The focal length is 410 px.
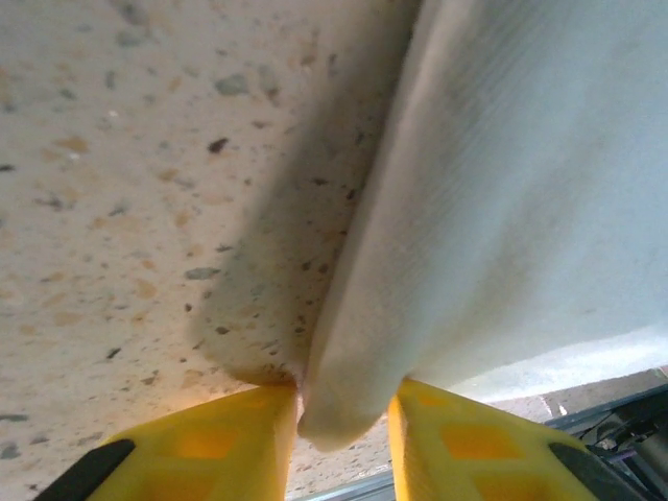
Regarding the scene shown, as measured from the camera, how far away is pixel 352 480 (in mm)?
156

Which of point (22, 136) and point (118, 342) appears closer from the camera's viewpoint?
point (22, 136)

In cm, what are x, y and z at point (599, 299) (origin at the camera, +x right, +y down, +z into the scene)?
(7.1, 1.3, 10.7)

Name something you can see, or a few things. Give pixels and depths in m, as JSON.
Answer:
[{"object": "white t-shirt", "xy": [501, 209], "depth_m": 0.067}]

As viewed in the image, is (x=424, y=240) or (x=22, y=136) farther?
(x=424, y=240)

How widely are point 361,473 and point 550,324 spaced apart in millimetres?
95

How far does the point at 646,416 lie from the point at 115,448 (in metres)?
0.413

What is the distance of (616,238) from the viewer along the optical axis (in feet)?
0.300

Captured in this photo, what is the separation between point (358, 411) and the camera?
85 millimetres

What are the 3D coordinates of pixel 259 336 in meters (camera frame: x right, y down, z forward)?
(-0.013, 0.015, 0.073)

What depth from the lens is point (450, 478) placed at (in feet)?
0.179

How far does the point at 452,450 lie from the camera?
0.230 ft

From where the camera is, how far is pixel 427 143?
0.054 metres

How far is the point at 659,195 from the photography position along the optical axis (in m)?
0.087

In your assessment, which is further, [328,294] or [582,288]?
[582,288]

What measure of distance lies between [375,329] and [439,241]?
2.0cm

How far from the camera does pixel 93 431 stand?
2.87 inches

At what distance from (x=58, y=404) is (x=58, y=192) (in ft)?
0.133
